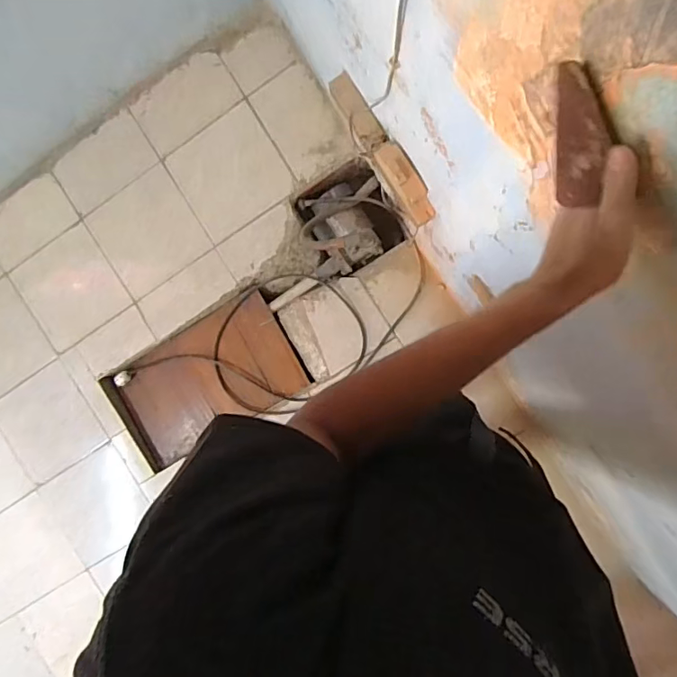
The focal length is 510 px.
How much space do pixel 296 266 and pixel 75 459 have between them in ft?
2.995

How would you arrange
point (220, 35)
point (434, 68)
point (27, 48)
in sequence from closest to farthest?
point (434, 68), point (27, 48), point (220, 35)

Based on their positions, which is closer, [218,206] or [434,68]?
[434,68]

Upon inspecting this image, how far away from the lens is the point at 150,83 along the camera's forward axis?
142.0 centimetres

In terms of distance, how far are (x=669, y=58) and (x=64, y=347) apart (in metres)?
1.567

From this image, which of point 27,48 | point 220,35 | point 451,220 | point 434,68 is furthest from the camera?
point 220,35

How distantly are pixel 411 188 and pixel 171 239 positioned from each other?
31.11 inches

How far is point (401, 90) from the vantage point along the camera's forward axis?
0.790m

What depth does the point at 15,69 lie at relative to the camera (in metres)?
1.266

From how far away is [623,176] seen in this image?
1.199 feet

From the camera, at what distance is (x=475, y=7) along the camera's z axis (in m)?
0.470

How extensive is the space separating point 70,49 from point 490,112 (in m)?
1.238

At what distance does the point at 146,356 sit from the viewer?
58.54 inches

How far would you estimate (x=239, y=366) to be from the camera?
1461 mm

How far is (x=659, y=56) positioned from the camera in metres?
0.309

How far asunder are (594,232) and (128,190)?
1408 millimetres

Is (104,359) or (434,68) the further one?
(104,359)

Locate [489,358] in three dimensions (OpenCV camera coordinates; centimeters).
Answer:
(13.1, 1.8, 45.2)

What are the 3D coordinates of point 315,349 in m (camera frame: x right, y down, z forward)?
(-0.068, 0.032, 1.444)

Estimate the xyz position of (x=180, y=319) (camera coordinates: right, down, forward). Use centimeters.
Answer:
(-46.7, -5.7, 147.3)

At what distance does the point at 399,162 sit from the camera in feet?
3.205

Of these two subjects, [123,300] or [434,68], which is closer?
[434,68]

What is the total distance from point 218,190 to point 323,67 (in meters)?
0.458
